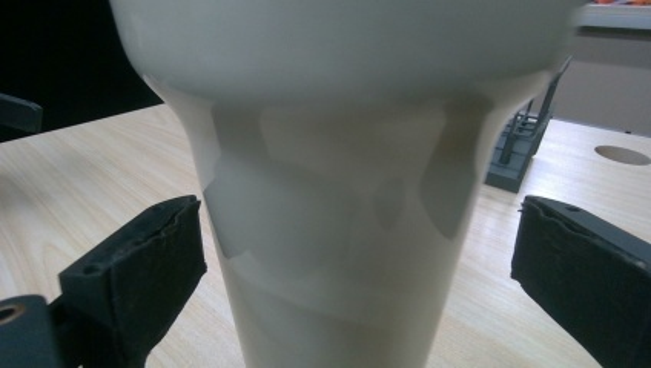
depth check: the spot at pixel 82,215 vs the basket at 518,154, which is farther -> Probably the basket at 518,154.
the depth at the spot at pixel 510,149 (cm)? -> Close to 31.1 cm.
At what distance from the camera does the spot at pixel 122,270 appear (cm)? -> Roughly 6.1 cm from the viewpoint.
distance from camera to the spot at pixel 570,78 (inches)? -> 54.3 in or so.
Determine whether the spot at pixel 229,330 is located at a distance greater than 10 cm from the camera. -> Yes
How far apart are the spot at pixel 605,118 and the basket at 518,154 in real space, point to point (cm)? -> They're about 145.5 cm apart.
